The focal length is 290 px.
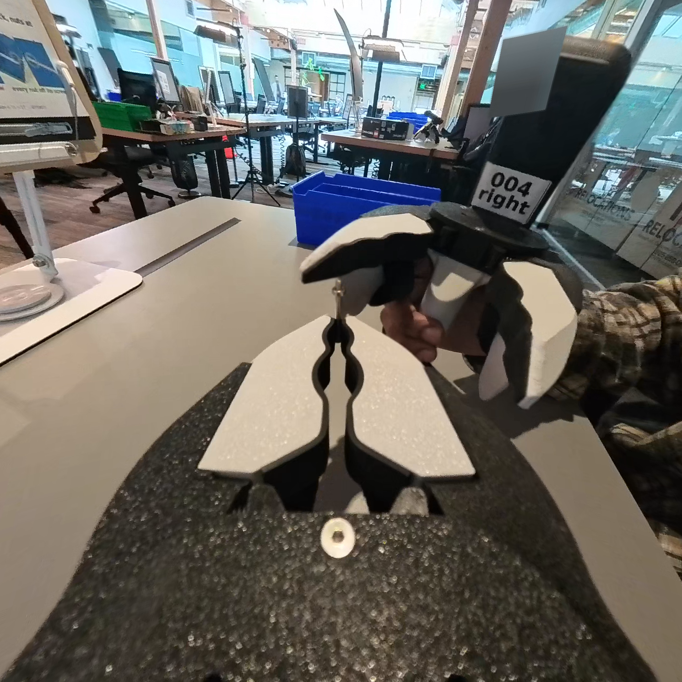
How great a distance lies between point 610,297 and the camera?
12.74 inches

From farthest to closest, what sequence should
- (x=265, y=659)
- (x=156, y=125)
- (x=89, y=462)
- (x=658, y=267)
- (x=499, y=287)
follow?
1. (x=658, y=267)
2. (x=156, y=125)
3. (x=89, y=462)
4. (x=499, y=287)
5. (x=265, y=659)

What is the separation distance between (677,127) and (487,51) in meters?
1.782

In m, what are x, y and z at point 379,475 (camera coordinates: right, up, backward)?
(0.009, -0.033, -0.069)

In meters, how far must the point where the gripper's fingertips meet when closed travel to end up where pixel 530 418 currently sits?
0.255

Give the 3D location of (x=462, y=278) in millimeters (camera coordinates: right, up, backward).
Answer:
(73, 38, -172)

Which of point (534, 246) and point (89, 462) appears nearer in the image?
point (534, 246)

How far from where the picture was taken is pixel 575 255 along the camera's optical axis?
2.931 m

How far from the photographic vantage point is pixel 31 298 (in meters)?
0.338

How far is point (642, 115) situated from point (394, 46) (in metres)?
2.314

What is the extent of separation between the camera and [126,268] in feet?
1.438

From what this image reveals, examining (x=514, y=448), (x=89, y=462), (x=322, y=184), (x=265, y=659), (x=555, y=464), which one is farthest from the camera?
(x=322, y=184)

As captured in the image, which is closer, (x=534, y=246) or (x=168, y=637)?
(x=168, y=637)

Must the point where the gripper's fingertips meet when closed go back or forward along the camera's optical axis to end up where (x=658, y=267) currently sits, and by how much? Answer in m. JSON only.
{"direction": "forward", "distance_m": 2.030}

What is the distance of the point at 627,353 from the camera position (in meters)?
0.301

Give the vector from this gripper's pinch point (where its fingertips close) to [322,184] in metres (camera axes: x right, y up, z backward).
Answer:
(-0.042, 0.359, -0.529)

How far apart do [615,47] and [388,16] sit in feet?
13.250

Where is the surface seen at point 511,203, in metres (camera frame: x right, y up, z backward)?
(0.108, 0.088, -0.182)

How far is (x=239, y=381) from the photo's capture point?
3.44 inches

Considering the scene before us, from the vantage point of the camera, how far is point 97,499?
7.65 inches

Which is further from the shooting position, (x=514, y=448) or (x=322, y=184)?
(x=322, y=184)

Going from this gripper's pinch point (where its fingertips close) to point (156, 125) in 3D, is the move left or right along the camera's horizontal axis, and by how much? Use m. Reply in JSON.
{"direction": "left", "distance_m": 1.194}

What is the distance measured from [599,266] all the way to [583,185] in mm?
1134

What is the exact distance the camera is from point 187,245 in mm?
525

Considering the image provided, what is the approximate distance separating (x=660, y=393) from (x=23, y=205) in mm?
764

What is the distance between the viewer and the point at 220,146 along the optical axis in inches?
97.59

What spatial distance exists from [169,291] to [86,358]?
5.59 inches
